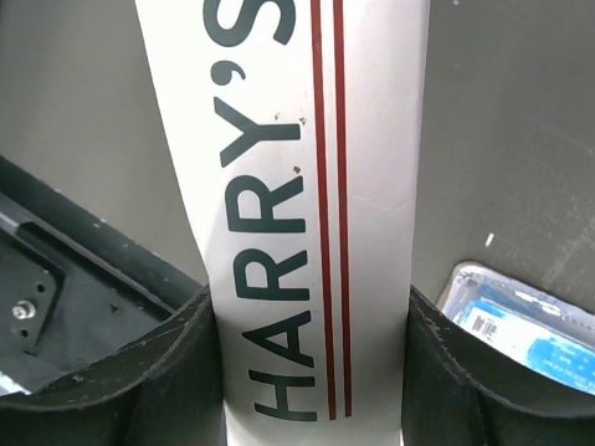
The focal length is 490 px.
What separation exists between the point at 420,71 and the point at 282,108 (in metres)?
0.027

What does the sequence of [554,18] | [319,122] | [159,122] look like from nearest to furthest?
[319,122] < [554,18] < [159,122]

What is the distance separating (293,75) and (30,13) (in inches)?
11.52

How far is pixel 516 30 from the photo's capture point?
0.230 metres

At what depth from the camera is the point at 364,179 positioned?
96 millimetres

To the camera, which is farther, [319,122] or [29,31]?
[29,31]

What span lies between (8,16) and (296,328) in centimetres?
31.3

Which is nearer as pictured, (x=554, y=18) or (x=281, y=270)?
(x=281, y=270)

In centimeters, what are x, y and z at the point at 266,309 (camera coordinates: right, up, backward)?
(-0.7, -1.9, -10.6)

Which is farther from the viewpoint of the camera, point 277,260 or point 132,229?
point 132,229

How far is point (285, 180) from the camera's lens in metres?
0.095

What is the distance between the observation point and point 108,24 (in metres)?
0.294

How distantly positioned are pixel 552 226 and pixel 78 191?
289mm

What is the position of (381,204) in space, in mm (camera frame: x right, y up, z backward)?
(17, 4, -98)

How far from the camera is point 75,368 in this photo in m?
0.354

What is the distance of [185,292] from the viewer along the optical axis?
0.325 meters

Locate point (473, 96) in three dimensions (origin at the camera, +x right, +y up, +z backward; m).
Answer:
(0.090, 0.064, -0.242)

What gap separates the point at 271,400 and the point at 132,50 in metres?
0.248

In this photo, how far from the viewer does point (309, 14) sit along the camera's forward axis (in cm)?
8.4

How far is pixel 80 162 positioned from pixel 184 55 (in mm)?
260

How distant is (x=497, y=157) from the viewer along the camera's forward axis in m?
0.245

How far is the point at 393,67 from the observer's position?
8.9cm

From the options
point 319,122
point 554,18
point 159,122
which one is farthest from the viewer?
point 159,122
